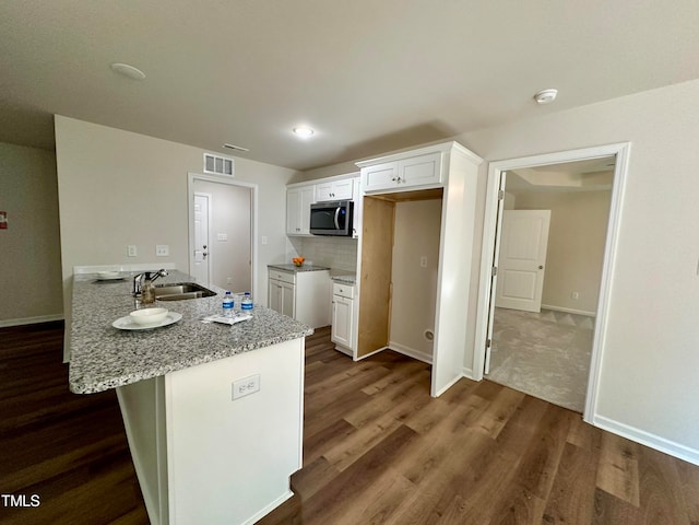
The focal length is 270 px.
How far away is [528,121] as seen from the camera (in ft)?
7.59

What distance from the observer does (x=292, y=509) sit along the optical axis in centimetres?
138

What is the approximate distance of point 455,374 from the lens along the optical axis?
273cm

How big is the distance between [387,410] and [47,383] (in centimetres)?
296

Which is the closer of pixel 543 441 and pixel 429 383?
pixel 543 441

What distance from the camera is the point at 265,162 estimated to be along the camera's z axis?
403 centimetres

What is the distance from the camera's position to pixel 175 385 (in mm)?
1001

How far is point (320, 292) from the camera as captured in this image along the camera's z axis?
159 inches

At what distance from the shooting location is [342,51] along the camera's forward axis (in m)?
1.56

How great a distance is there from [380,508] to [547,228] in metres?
5.56

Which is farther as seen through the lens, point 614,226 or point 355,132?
point 355,132

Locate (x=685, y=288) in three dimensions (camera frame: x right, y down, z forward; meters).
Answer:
(2.19, 0.17, 1.78)

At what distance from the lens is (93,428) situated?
1899 mm

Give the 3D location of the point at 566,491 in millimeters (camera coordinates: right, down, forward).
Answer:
(1211, 1278, 1526)

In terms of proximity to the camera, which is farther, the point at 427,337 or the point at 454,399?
the point at 427,337

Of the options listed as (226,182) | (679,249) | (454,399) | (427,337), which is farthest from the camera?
(226,182)

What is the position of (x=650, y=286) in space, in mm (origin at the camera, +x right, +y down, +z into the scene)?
(2079, 162, 1889)

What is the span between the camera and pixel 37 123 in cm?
279

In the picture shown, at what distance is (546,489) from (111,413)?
9.69 feet

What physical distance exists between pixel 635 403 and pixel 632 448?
0.30m

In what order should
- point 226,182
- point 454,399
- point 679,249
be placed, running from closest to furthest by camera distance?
1. point 679,249
2. point 454,399
3. point 226,182

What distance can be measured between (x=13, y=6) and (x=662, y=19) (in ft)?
10.00

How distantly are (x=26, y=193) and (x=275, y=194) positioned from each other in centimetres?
337
